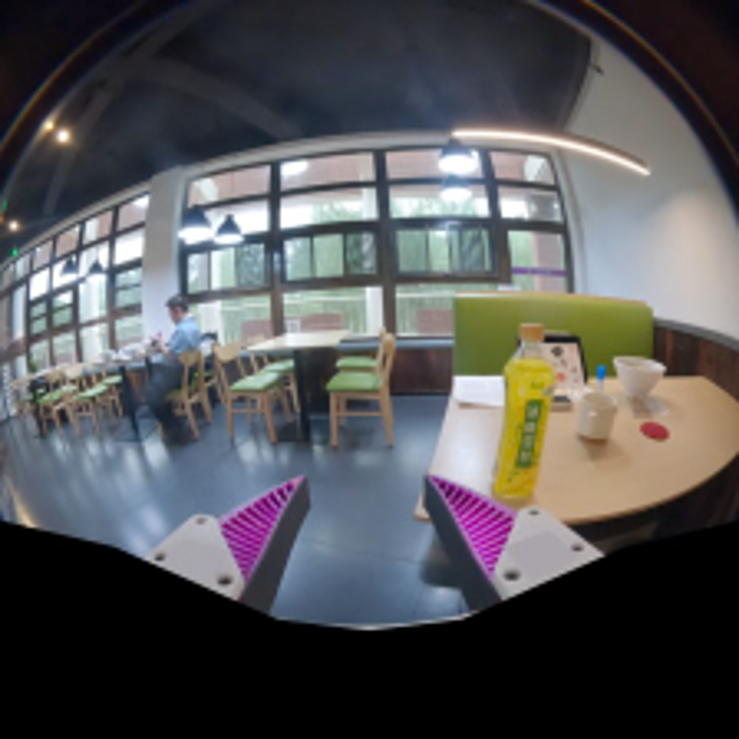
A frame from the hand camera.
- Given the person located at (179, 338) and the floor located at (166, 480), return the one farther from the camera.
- the person
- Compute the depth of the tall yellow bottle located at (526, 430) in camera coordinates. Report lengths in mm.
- It's roughly 303 millimetres from the lens.
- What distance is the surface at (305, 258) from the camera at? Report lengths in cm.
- Approximately 323.2 centimetres.
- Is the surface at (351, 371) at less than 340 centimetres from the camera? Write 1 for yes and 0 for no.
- 1
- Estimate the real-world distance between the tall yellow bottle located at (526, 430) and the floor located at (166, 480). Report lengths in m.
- Best guess: 2.130 metres.
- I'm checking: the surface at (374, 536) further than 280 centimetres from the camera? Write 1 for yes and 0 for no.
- 0
